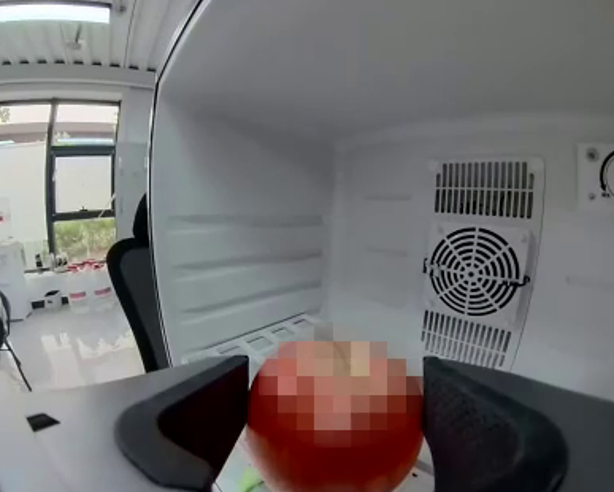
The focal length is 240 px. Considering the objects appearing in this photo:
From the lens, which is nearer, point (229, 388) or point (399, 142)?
point (229, 388)

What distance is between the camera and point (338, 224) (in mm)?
293

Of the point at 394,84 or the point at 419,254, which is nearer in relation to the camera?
the point at 394,84

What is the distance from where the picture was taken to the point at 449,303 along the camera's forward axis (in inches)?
7.76

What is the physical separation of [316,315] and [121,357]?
2.567 metres

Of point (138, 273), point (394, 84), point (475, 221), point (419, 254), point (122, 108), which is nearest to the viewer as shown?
point (394, 84)

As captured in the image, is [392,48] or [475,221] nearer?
[392,48]

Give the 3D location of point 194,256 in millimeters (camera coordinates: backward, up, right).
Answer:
(-199, -9, -97)

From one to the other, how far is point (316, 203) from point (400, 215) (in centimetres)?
10.0

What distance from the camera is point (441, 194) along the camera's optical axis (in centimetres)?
19.8

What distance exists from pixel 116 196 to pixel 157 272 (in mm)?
3183

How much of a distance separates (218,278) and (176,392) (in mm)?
166

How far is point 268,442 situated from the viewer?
0.243 ft

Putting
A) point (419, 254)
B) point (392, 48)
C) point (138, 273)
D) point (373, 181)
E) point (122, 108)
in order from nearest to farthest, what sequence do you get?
point (392, 48), point (419, 254), point (373, 181), point (138, 273), point (122, 108)

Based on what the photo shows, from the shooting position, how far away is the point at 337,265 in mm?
302

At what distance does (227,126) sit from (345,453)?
0.771ft

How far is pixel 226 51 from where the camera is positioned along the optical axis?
0.377 feet

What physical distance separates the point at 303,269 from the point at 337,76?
0.203 metres

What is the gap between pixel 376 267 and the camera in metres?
0.261

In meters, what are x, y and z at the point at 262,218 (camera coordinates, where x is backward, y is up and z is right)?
(-0.238, 0.028, -0.045)

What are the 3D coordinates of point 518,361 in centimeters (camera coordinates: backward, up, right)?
(-15.5, -10.5, 18.4)

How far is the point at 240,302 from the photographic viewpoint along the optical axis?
234 millimetres

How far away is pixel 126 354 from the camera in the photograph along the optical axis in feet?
6.299
